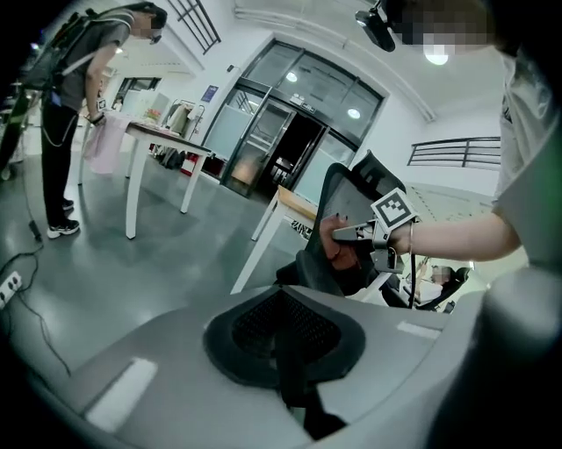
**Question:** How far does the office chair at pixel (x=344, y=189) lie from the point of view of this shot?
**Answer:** I'd estimate 51.2 cm.

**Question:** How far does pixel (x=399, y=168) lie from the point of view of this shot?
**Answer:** I'd estimate 256.9 cm.

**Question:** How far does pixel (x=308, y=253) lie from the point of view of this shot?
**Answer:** I'd estimate 32.2 cm.

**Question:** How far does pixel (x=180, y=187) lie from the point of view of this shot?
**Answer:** I'd estimate 175.0 cm.

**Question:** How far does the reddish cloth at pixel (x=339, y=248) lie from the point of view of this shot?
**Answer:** I'd estimate 31.2 cm.

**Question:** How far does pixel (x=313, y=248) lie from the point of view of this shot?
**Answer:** I'd estimate 49.9 cm.

